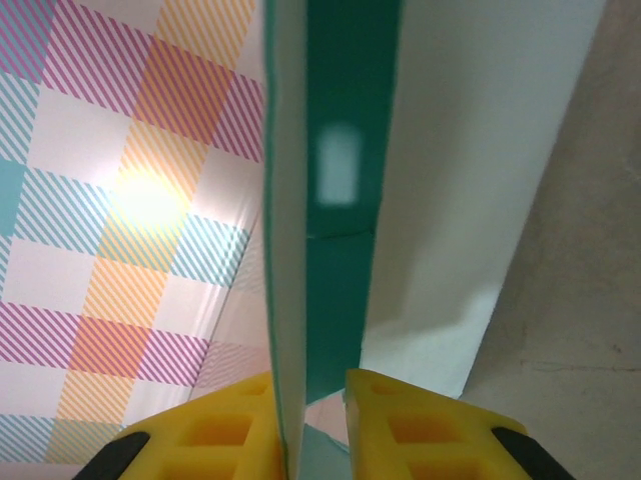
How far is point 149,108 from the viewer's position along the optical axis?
429 millimetres

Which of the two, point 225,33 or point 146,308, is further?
point 146,308

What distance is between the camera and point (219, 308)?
542 millimetres

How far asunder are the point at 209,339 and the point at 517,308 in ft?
1.62

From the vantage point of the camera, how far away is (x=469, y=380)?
136mm

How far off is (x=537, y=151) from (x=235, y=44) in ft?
1.25

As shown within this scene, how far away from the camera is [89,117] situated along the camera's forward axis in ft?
1.37

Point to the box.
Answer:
(471, 180)

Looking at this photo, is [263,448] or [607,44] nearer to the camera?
[263,448]

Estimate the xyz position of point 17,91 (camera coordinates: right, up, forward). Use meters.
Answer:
(-0.302, 0.152, 0.395)

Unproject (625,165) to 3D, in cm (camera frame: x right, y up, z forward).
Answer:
(8.7, 2.1, 10.8)

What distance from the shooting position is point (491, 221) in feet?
0.43

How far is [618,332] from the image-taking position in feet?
0.33

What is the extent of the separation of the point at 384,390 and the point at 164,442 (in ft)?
0.14

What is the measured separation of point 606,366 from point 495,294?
1.58 inches

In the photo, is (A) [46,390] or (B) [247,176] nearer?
(B) [247,176]

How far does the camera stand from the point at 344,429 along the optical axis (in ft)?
0.64

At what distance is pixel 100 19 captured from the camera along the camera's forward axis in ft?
1.27
